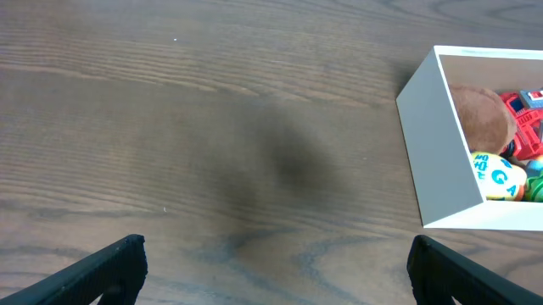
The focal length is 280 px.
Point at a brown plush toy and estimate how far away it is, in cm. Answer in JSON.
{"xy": [487, 121], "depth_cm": 29.1}
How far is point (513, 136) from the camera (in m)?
0.301
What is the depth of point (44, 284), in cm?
6.1
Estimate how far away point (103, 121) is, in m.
0.363
